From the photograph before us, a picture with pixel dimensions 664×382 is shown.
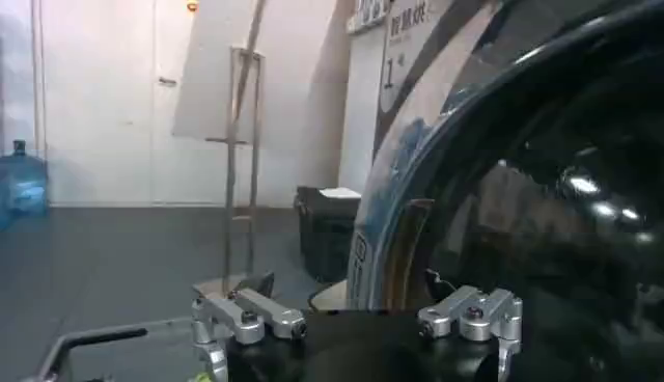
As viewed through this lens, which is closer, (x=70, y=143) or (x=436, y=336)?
(x=436, y=336)

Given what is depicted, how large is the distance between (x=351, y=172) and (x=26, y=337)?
62.52 inches

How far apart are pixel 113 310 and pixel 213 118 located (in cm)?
84.2

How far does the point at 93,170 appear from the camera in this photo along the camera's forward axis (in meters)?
2.68

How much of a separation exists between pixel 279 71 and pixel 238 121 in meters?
0.30

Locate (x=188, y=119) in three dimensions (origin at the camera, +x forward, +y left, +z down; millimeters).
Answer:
(1316, 568, -299)

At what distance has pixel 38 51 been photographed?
7.993 ft

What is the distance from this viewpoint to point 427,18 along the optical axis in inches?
12.99

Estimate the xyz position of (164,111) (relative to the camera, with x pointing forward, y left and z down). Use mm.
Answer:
(2824, 1419, -712)

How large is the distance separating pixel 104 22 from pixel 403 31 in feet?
10.12

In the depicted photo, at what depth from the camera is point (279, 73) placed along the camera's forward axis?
1.50 m

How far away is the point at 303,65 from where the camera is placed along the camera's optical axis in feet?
5.19

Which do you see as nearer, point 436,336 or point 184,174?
point 436,336

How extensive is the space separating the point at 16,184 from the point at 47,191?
1.005 ft

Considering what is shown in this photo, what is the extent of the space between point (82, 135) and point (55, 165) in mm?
295

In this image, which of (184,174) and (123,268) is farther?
(184,174)

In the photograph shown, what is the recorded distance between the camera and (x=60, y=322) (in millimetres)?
1217

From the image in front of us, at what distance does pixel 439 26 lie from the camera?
12.15 inches

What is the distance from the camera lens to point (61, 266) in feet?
5.44

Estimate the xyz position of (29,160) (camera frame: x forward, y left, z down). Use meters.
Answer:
(2.373, 2.141, -0.262)

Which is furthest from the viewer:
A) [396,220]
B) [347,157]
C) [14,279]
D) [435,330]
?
[347,157]

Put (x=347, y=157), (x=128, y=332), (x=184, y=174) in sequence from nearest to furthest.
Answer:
1. (x=128, y=332)
2. (x=347, y=157)
3. (x=184, y=174)

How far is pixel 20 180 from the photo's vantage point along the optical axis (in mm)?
2284
